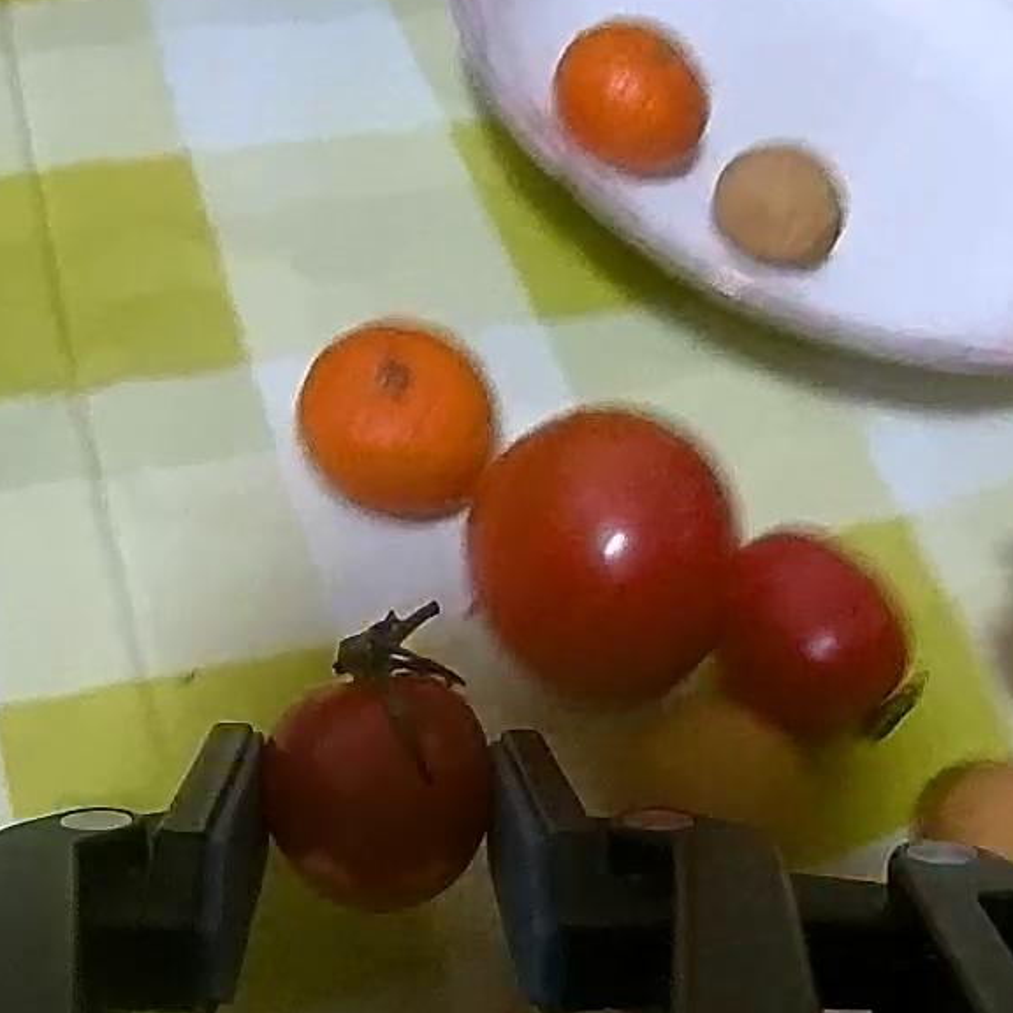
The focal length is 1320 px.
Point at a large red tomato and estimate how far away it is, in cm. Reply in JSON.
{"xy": [598, 528], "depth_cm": 18.3}
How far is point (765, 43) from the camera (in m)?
0.296
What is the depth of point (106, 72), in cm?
27.2
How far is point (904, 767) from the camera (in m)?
0.206
